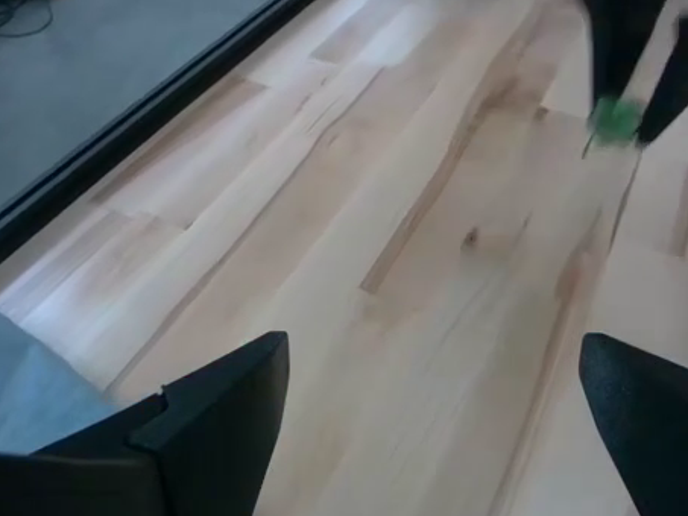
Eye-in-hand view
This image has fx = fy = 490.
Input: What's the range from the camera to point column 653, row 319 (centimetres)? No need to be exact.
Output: Maybe 27 centimetres.
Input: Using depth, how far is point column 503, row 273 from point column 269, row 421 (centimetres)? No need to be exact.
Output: My estimate is 24 centimetres.
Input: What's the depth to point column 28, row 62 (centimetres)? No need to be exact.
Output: Close to 251 centimetres.
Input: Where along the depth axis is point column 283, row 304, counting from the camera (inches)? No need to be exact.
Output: Depth: 12 inches.
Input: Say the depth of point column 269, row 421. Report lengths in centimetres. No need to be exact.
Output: Looks like 9 centimetres.
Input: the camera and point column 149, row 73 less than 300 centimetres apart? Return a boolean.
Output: true
